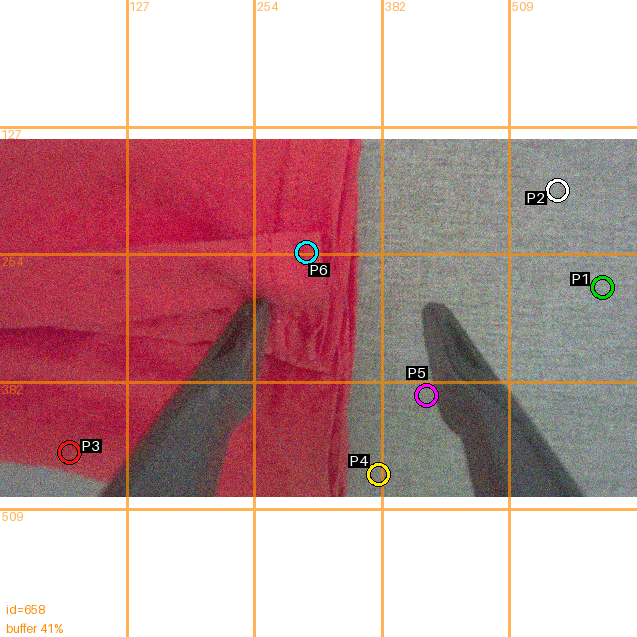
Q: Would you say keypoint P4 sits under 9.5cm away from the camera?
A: No.
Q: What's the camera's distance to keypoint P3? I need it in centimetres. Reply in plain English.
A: Looking through the camera, keypoint P3 is about 13.7cm away.
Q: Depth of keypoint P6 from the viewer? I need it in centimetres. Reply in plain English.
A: The camera depth at keypoint P6 is 9.8cm.
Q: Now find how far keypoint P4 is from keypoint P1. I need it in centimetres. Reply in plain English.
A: Keypoint P1 and keypoint P4 are 9.2cm apart.
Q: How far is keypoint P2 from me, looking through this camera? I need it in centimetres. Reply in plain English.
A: Keypoint P2 appears at a camera distance of 11.1cm.
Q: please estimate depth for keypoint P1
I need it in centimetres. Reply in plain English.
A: The camera is separated from keypoint P1 by 11.5cm.
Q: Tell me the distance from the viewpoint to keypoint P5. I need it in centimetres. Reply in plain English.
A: Keypoint P5 has a depth from the camera of 12.6cm.
